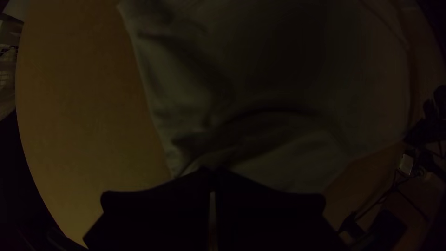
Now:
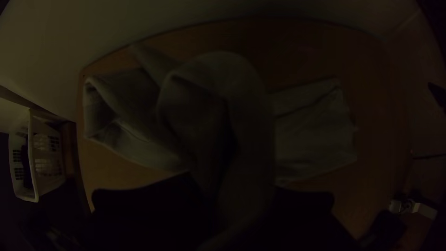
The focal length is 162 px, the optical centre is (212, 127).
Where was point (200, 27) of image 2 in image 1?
out of view
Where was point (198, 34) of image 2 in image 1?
out of view
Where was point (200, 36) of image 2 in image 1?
out of view
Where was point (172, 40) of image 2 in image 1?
out of view
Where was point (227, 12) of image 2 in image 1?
out of view
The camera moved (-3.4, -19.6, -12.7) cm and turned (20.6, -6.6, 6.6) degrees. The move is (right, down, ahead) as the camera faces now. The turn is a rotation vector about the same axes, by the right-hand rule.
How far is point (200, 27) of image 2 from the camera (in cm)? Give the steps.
Same point in image 1: out of view, so can't triangulate
Estimated depth ≈ 34.4 cm
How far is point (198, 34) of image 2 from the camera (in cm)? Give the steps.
Same point in image 1: out of view, so can't triangulate
Estimated depth ≈ 34.0 cm
